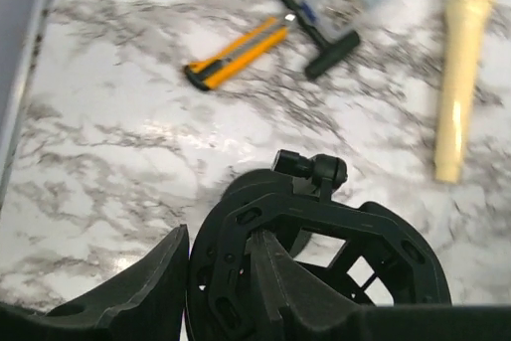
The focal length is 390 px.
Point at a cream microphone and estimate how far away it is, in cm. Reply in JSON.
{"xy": [470, 2], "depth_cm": 42.2}
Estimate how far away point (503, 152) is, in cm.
47.1
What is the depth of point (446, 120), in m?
0.443
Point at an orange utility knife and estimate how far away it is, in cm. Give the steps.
Position in the image: (208, 74)
Endpoints: (191, 82), (290, 25)
Size in the image = √((290 - 191)² + (82 - 25)²) = 114 px
True size ≈ 13.1 cm
Distance = focal length · true size / size in the image = 390 · 13.1 / 114 = 44.8 cm
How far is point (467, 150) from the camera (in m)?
0.469
